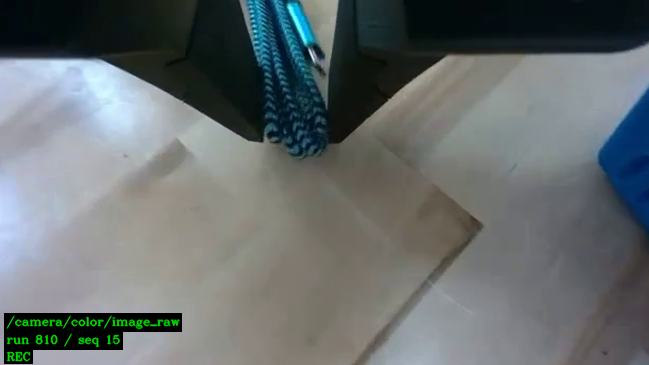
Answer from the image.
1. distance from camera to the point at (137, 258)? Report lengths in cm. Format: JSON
{"result_cm": 10.0}
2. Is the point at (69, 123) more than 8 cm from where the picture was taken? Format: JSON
{"result": true}
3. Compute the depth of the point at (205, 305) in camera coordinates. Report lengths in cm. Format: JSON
{"result_cm": 9.4}
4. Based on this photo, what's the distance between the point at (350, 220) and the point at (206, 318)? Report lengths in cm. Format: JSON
{"result_cm": 4.8}
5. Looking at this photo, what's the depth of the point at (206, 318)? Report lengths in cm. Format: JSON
{"result_cm": 9.2}
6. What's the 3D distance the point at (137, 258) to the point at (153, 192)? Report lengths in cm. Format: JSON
{"result_cm": 2.1}
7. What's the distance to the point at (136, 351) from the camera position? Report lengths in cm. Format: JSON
{"result_cm": 9.0}
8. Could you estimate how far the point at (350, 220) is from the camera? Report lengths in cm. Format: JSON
{"result_cm": 10.0}
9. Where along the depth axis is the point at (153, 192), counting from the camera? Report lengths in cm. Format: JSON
{"result_cm": 10.8}
